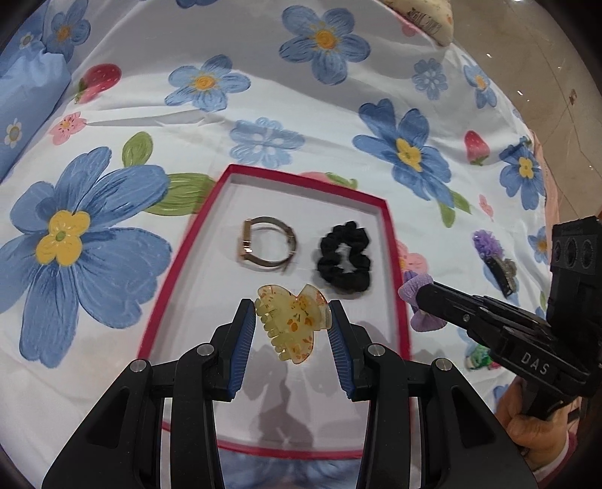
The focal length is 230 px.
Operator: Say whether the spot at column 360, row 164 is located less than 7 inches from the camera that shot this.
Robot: no
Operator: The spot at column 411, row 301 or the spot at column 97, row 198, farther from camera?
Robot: the spot at column 97, row 198
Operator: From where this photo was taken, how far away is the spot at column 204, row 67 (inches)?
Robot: ~11.7 inches
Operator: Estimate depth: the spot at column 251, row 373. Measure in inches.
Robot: ~6.4 inches
